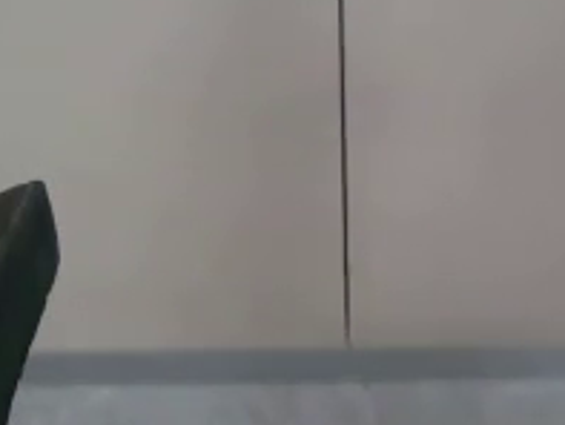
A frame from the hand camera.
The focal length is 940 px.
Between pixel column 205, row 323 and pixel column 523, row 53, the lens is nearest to pixel column 523, row 53.
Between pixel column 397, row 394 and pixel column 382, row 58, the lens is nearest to pixel column 382, row 58.
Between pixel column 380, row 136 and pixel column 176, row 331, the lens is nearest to pixel column 380, row 136.
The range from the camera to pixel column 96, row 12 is 63 cm.
